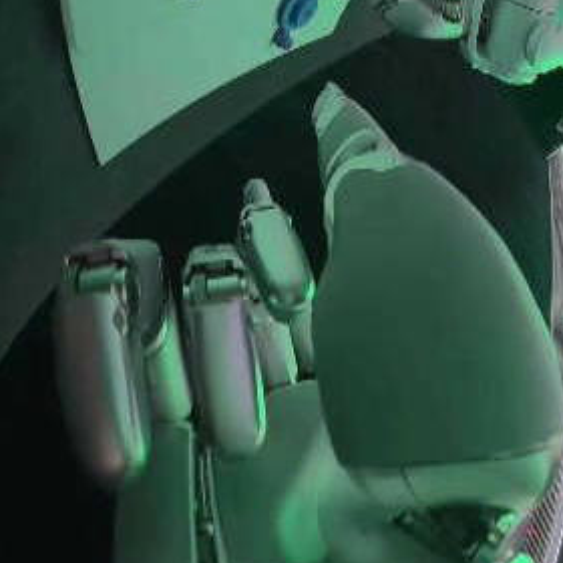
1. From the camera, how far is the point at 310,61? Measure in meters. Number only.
0.417
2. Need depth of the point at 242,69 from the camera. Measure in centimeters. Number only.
28.2
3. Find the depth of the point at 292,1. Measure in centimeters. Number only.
22.2
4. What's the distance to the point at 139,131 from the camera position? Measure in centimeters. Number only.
22.9
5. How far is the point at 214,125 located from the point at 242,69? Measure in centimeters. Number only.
8.6
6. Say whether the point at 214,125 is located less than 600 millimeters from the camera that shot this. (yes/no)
yes
